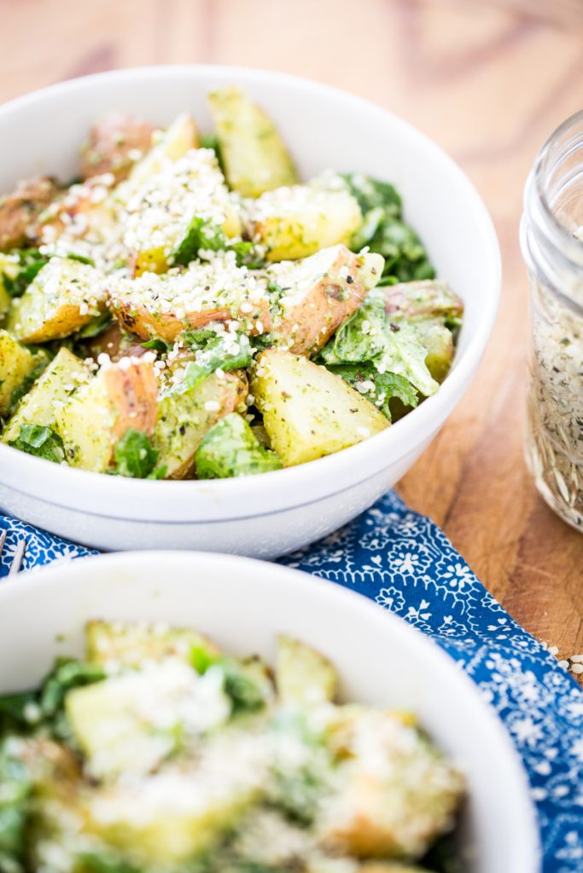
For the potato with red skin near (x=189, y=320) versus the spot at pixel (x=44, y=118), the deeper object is the spot at pixel (x=44, y=118).
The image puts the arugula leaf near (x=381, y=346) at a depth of 17.6 inches.
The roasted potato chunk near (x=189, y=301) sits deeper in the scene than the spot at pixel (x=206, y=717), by 3.6 inches.
